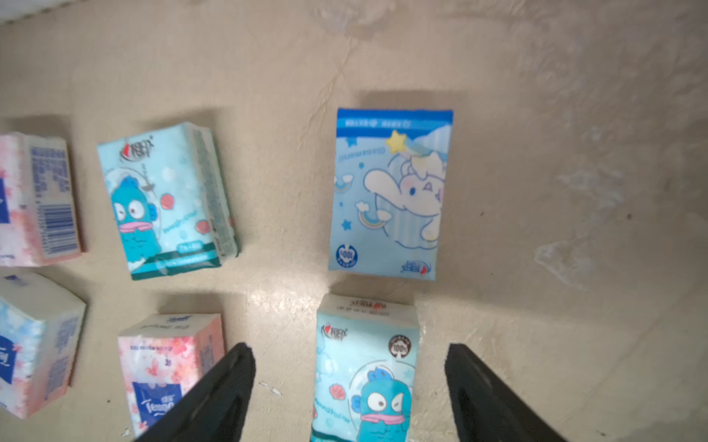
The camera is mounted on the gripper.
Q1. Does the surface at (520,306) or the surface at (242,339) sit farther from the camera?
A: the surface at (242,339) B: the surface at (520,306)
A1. A: the surface at (242,339)

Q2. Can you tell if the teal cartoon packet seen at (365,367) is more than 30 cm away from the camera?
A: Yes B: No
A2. B: No

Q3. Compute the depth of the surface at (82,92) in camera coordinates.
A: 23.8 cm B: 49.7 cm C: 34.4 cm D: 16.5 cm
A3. D: 16.5 cm

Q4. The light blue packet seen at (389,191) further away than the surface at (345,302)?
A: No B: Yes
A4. A: No

